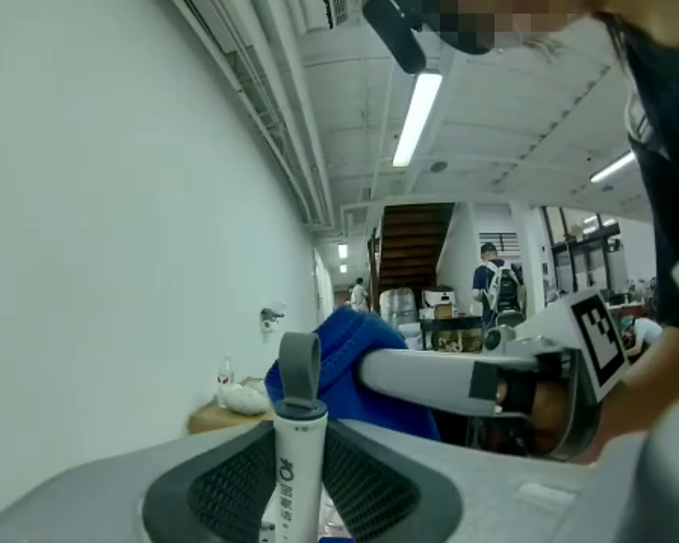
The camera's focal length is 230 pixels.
**Question:** Compute the norm of the vector from pixel (x=127, y=449) to the blue cloth @ (x=345, y=354). (in meters)
**Answer:** Around 0.761m, point to point.

**Question:** Compute the norm of the vector from pixel (x=446, y=341) to pixel (x=201, y=210). (in meters)
**Answer:** Around 3.504m, point to point.

**Question:** Compute the norm of the vector from pixel (x=183, y=407) to pixel (x=350, y=230). (in meters)
**Answer:** Around 3.918m, point to point.

**Question:** Compute the norm of the vector from pixel (x=105, y=241) to pixel (x=401, y=310). (in meters)
**Answer:** Around 4.295m, point to point.

